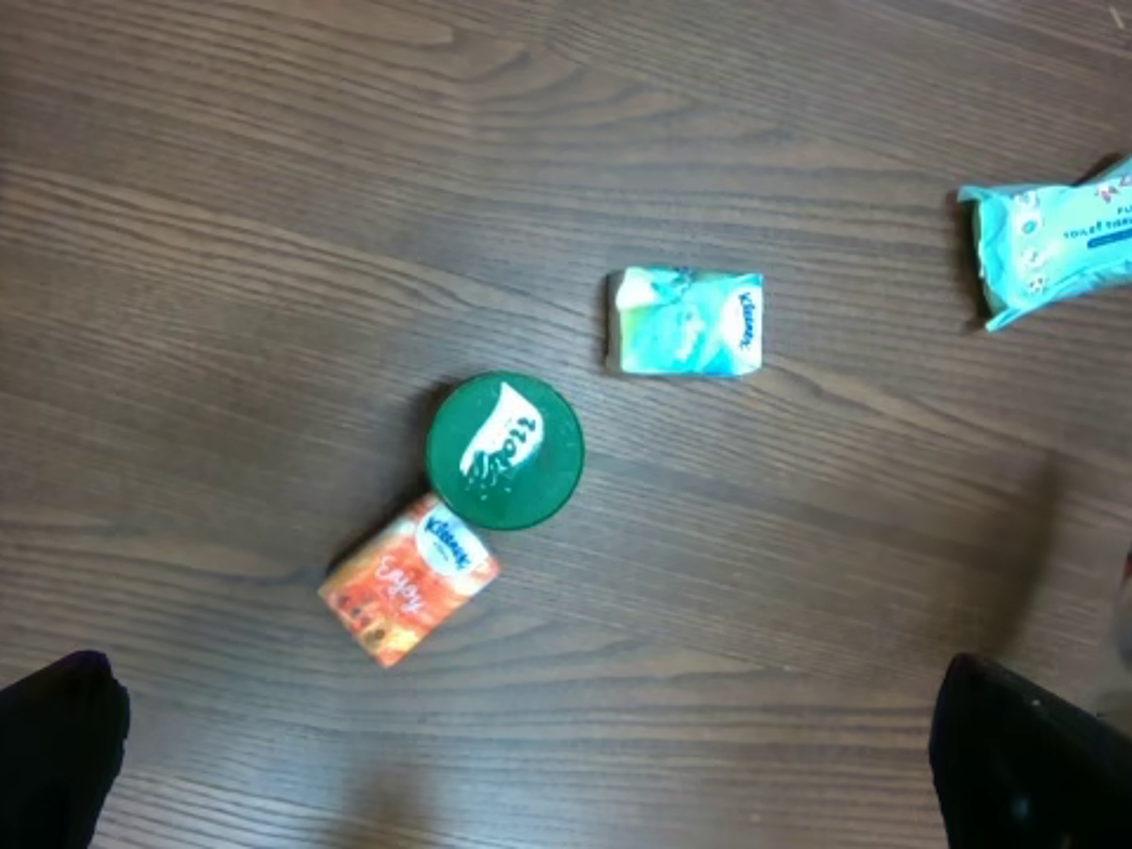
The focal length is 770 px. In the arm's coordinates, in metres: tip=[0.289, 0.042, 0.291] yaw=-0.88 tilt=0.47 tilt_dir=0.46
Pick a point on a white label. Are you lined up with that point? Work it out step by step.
White label: pixel (449, 543)
Going straight down, the gripper lands at: (426, 493)
Offset right in the image ≈ 0.011 m
Offset up in the image ≈ -0.023 m
Image right, in the arm's axes = (cos(yaw), sin(yaw)) = (cos(-0.88), sin(-0.88)) = (0.637, -0.771)
Image up, in the arm's axes = (-sin(yaw), cos(yaw)) = (0.771, 0.637)
Move = offset right * image right + offset up * image up = 0.011 * (0.637, -0.771) + (-0.023) * (0.771, 0.637) = (-0.011, -0.023) m
Goal = tip + move = (0.289, 0.042) + (-0.011, -0.023) = (0.278, 0.019) m
Length of the move = sqrt((-0.011)^2 + (-0.023)^2) = 0.025 m
Lined up (within 0.02 m)? 0.025 >= 0.02, so no
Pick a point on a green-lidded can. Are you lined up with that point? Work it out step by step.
Green-lidded can: pixel (505, 451)
Going straight down, the gripper lands at: (426, 493)
Offset right in the image ≈ 0.029 m
Offset up in the image ≈ 0.023 m
Image right, in the arm's axes = (cos(yaw), sin(yaw)) = (cos(-0.88), sin(-0.88)) = (0.637, -0.771)
Image up, in the arm's axes = (-sin(yaw), cos(yaw)) = (0.771, 0.637)
Move = offset right * image right + offset up * image up = 0.029 * (0.637, -0.771) + 0.023 * (0.771, 0.637) = (0.036, -0.008) m
Goal = tip + move = (0.289, 0.042) + (0.036, -0.008) = (0.325, 0.034) m
Length of the move = sqrt(0.036^2 + (-0.008)^2) = 0.037 m
Lined up (within 0.02 m)? 0.037 >= 0.02, so no
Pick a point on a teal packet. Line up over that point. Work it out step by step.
Teal packet: pixel (1071, 239)
Going straight down, the gripper lands at: (426, 493)
Offset right in the image ≈ 0.328 m
Offset up in the image ≈ 0.133 m
Image right, in the arm's axes = (cos(yaw), sin(yaw)) = (cos(-0.88), sin(-0.88)) = (0.637, -0.771)
Image up, in the arm's axes = (-sin(yaw), cos(yaw)) = (0.771, 0.637)
Move = offset right * image right + offset up * image up = 0.328 * (0.637, -0.771) + 0.133 * (0.771, 0.637) = (0.311, -0.168) m
Goal = tip + move = (0.289, 0.042) + (0.311, -0.168) = (0.600, -0.126) m
Length of the move = sqrt(0.311^2 + (-0.168)^2) = 0.353 m
Lined up before moving (within 0.02 m)? 0.353 >= 0.02, so no
